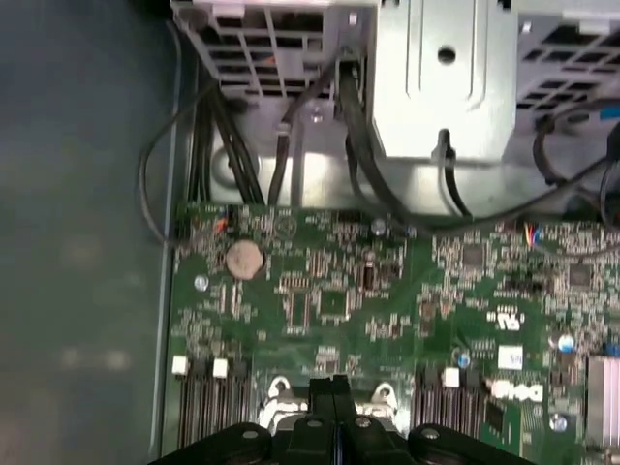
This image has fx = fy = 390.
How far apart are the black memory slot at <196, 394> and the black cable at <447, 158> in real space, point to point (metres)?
Approximately 0.170 m.
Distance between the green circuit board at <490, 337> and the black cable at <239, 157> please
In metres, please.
Approximately 0.171 m.
